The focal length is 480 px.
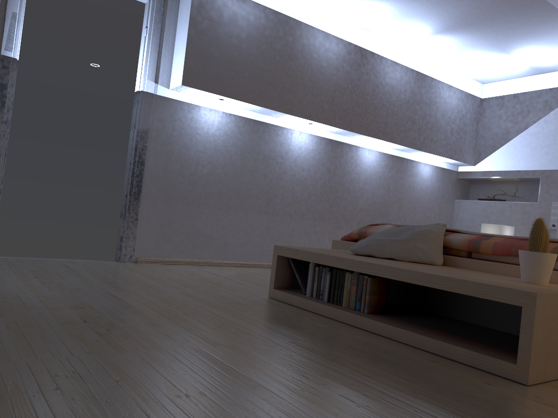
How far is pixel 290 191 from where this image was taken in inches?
178

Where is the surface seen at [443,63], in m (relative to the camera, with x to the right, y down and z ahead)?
(1.83, -1.61, 5.37)

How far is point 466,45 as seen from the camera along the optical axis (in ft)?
15.8

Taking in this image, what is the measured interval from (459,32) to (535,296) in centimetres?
362

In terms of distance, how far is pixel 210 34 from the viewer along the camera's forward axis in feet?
12.2

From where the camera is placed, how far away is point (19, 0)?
3159mm

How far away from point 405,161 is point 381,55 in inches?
48.9

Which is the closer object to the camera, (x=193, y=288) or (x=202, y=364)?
(x=202, y=364)

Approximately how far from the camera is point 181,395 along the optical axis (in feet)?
3.83

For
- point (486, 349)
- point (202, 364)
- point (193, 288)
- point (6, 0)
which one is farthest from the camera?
point (6, 0)

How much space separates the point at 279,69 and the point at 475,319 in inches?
105

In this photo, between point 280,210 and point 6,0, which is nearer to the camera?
point 6,0

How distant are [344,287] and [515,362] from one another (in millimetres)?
922

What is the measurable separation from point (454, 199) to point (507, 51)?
1897 millimetres

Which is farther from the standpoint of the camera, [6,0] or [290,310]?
[6,0]

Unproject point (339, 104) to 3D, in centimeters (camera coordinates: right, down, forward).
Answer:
(57, -98, 454)

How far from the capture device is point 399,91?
5.02 meters

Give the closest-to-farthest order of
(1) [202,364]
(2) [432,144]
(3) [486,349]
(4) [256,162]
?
(1) [202,364], (3) [486,349], (4) [256,162], (2) [432,144]

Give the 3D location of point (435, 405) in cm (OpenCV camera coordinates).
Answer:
(42, 53, 130)

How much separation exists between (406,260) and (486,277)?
526 mm

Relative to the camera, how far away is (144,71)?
366 centimetres

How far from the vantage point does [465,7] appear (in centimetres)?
402

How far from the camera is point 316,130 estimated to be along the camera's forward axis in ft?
15.4
